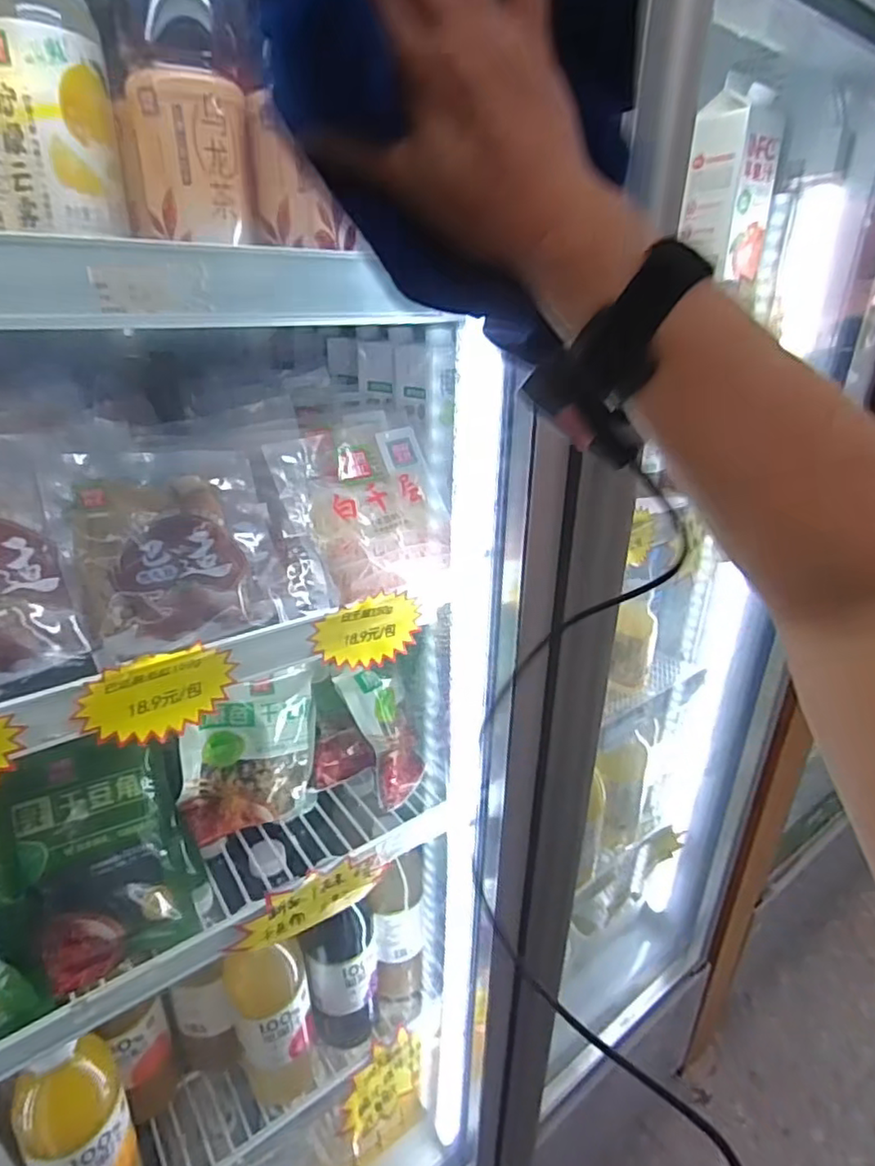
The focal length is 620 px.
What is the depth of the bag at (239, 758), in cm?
61.9
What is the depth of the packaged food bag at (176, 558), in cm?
45.7
